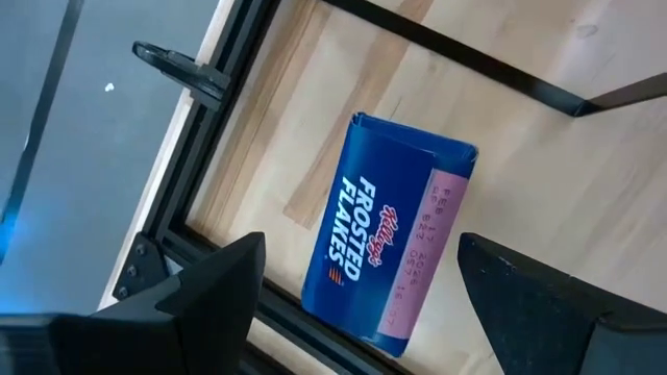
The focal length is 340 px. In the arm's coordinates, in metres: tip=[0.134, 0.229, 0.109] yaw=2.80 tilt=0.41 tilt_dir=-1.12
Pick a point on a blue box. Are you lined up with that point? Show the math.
Blue box: pixel (391, 245)
Spot straight below the gripper: (366, 249)
Error right in the image: about 0.009 m
Error up in the image: about 0.003 m
Image right, in the arm's axes = (cos(yaw), sin(yaw)) = (cos(2.80), sin(2.80)) = (-0.942, 0.335)
Image up, in the arm's axes = (-sin(yaw), cos(yaw)) = (-0.335, -0.942)
Move = error right * image right + error up * image up = 0.009 * (-0.942, 0.335) + 0.003 * (-0.335, -0.942) = (-0.009, 0.000) m
New position = tip + move = (0.134, 0.229) + (-0.009, 0.000) = (0.125, 0.229) m
Length of the move = sqrt((-0.009)^2 + 0.000^2) = 0.009 m
Lined up (within 0.02 m)? 0.009 < 0.02, so yes
